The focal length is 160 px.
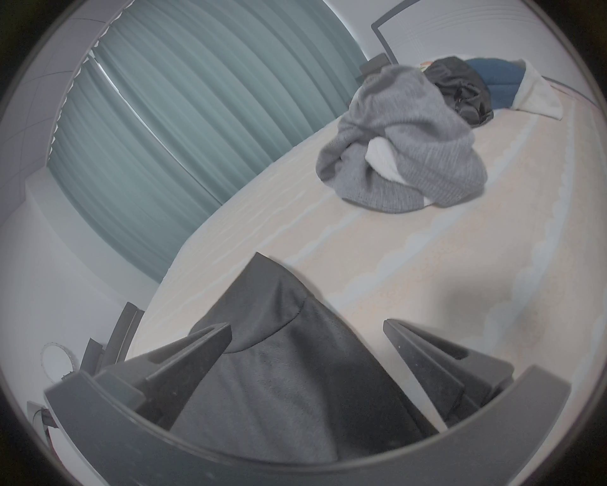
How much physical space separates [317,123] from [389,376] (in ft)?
4.686

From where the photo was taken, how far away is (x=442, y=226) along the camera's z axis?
104mm

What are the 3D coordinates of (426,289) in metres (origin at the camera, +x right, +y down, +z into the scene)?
(0.078, 0.029, 0.087)

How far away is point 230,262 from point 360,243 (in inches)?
9.56

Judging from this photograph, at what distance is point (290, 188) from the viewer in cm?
36.6

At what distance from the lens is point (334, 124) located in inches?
27.57

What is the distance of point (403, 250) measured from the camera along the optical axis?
11.4cm

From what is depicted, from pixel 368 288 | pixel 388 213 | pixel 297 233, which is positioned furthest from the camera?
pixel 297 233

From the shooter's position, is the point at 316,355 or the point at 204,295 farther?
the point at 204,295

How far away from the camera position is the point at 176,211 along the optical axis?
1.339 metres

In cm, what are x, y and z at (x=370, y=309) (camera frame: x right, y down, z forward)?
(4.6, 4.5, 10.1)

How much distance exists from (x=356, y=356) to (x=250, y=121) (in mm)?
1412

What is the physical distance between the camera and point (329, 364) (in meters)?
0.083

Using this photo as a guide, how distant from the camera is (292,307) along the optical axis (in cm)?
12.2

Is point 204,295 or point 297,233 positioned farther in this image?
point 204,295

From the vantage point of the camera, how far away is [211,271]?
1.071 feet

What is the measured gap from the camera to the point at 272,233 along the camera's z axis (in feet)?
0.860

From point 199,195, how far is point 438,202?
1612 millimetres

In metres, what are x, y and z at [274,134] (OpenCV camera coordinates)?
(-0.214, -0.818, 1.098)

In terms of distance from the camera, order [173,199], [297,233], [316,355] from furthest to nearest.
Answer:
[173,199]
[297,233]
[316,355]

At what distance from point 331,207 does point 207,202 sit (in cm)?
146.8

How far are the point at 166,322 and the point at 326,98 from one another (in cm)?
157.4

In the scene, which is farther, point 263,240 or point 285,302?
point 263,240
